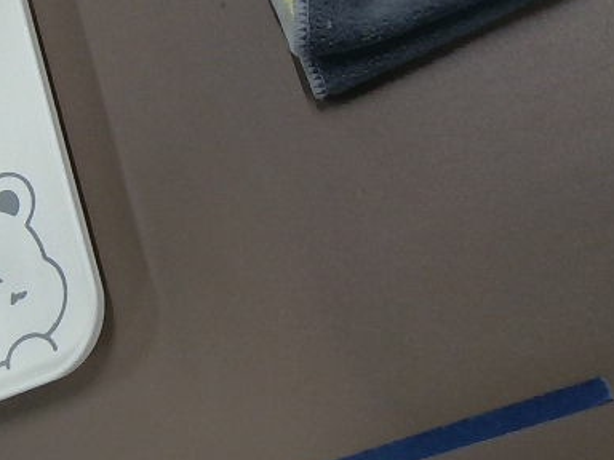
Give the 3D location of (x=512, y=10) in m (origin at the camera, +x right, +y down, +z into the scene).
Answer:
(0.081, -0.086, 0.292)

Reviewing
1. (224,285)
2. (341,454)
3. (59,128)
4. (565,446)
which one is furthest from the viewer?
(59,128)

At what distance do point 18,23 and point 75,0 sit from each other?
0.032 metres

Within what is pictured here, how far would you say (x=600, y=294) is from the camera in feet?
0.880

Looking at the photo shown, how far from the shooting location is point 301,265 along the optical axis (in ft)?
1.007

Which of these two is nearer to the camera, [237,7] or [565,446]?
[565,446]

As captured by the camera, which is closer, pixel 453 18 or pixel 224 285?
pixel 453 18

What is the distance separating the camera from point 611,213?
27.1 cm

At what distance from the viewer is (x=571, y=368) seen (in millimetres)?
268

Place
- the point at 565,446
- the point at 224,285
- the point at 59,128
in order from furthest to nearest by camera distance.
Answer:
the point at 59,128
the point at 224,285
the point at 565,446

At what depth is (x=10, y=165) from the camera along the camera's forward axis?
0.358 metres

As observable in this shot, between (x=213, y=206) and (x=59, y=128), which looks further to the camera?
(x=59, y=128)

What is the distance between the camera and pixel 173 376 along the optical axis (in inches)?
12.50

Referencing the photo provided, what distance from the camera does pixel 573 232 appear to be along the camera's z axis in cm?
27.5

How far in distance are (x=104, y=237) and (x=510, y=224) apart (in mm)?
179

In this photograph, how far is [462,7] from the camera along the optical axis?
0.287m

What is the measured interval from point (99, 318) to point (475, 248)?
0.535ft

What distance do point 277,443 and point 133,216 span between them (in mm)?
120

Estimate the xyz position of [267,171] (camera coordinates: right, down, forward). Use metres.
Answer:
(-0.017, -0.025, 0.318)

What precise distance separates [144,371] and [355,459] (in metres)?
0.101

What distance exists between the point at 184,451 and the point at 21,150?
0.162m

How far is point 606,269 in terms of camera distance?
0.269 m

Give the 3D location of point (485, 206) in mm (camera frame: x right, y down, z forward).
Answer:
(69, -9, 286)
